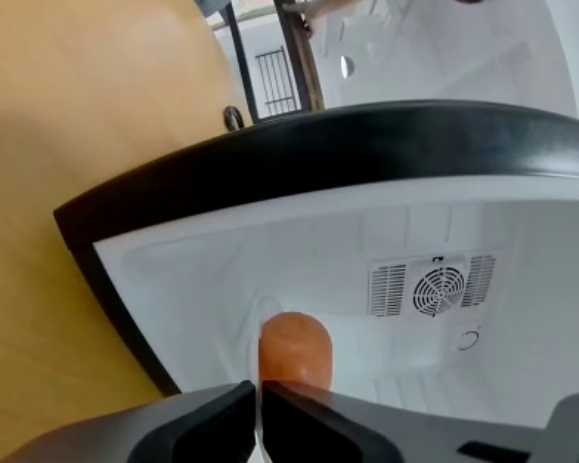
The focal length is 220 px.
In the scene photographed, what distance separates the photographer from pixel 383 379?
332 millimetres

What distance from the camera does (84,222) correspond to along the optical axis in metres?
0.07

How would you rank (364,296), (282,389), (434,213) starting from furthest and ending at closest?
(364,296), (434,213), (282,389)

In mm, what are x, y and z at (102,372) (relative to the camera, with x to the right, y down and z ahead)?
(-114, 84, 91)

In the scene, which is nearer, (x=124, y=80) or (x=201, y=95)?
(x=124, y=80)

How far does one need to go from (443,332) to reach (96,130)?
1.631ft

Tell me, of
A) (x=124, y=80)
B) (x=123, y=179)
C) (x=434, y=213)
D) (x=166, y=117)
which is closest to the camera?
(x=123, y=179)

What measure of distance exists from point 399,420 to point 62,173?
0.20 meters

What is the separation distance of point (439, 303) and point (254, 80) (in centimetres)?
82.3

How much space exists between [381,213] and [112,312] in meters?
0.28

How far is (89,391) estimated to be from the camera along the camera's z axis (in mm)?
77

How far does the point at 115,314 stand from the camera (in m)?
0.09

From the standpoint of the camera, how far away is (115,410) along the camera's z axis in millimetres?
88

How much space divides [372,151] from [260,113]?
79.2 cm

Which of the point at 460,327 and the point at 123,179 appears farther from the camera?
the point at 460,327

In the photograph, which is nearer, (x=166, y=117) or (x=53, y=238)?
(x=53, y=238)

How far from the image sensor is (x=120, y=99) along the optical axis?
14.9 cm

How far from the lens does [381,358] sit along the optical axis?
343 mm

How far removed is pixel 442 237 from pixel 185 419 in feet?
1.06

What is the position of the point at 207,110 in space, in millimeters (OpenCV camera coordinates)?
(-125, -199, 331)

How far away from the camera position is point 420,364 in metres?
0.34

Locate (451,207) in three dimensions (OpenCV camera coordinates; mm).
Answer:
(200, -35, 256)

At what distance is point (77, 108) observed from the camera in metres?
0.11
